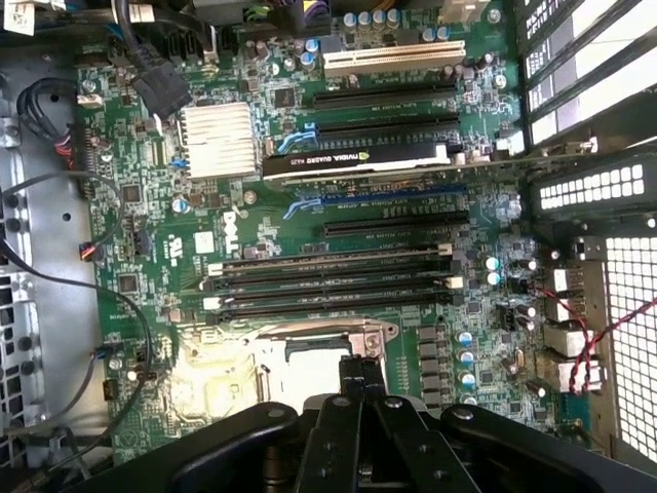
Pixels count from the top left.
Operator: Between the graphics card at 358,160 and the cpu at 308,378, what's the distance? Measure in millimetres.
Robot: 142 millimetres
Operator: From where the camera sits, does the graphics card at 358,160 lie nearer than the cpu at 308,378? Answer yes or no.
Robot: Yes
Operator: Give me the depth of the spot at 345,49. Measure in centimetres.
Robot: 25.4 centimetres
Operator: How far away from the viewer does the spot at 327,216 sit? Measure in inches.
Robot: 10.2 inches
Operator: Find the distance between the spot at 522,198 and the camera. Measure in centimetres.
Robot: 25.7 centimetres
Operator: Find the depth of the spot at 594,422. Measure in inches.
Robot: 9.5 inches
